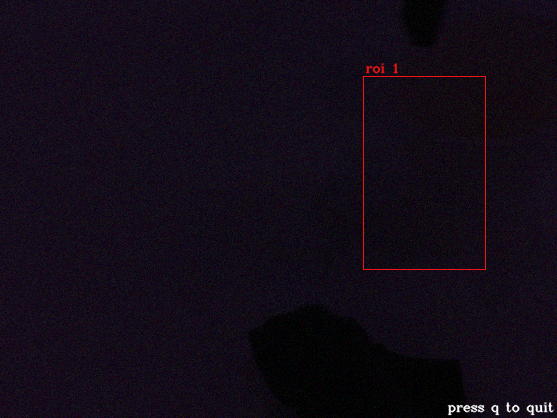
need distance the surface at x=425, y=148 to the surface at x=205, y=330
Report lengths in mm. 127 mm
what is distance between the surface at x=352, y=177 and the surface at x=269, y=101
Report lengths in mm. 84 mm
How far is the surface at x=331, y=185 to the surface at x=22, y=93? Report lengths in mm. 252 mm
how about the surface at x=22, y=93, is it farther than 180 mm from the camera Yes
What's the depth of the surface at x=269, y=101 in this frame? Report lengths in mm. 331 mm
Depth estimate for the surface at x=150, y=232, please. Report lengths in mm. 286 mm
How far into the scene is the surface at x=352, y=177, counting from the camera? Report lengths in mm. 281 mm
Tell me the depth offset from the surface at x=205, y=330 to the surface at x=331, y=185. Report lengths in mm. 37 mm
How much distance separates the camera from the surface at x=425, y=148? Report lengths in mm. 189 mm
